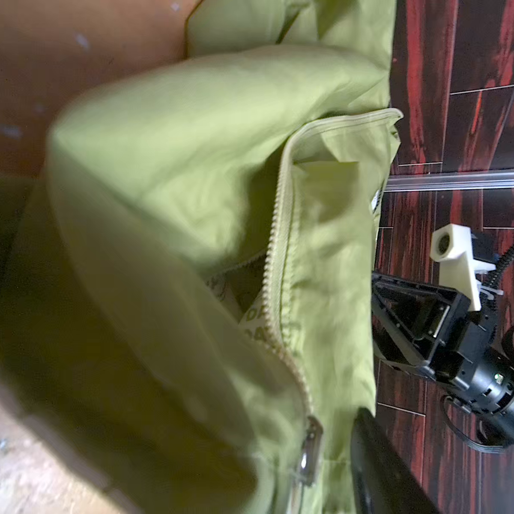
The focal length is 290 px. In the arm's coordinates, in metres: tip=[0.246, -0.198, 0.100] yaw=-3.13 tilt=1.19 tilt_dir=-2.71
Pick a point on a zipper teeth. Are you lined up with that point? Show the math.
Zipper teeth: at (282, 204)
Going straight down, the gripper lands at: (102, 375)
Error right in the image ≈ 0.050 m
Error up in the image ≈ 0.073 m
Image right, in the arm's axes = (cos(yaw), sin(yaw)) = (cos(-3.13), sin(-3.13)) = (-1.000, -0.012)
Image up, in the arm's axes = (-sin(yaw), cos(yaw)) = (0.012, -1.000)
Move = error right × image right + error up × image up = 0.050 × (-1.000, -0.012) + 0.073 × (0.012, -1.000) = (-0.049, -0.074) m
New position = tip + move = (0.246, -0.198) + (-0.049, -0.074) = (0.197, -0.272) m
Length of the move = √((-0.049)² + (-0.074)²) = 0.089 m
Lined up (within 0.02 m)? 0.089 ≥ 0.02, so no
